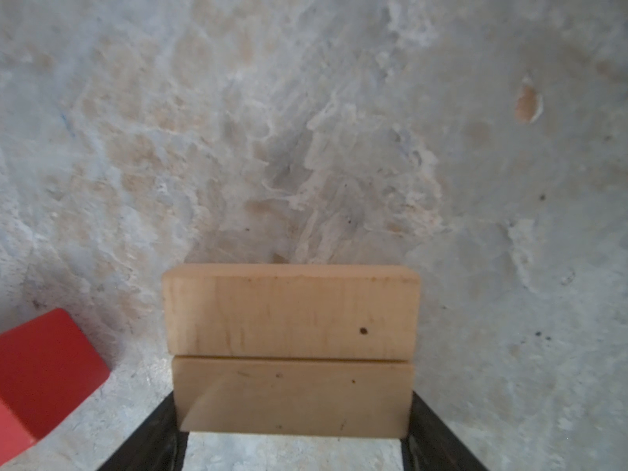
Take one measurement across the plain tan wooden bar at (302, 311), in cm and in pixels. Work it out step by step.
Real size: about 7.4 cm
Opposite edges: (164, 309), (417, 313)
Size in pixels = sqrt((417 - 164)^2 + (313 - 309)^2) = 253 px
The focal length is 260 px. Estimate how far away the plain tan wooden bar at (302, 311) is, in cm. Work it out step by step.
Depth = focal length * real size / size in pixels = 260 * 7.4 / 253 = 7.6 cm
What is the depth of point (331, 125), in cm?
8.1
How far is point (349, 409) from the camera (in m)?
0.08
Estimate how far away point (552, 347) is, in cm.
9.2
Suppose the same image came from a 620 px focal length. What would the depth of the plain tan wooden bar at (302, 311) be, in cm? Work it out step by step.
Depth = focal length * real size / size in pixels = 620 * 7.4 / 253 = 18.1 cm
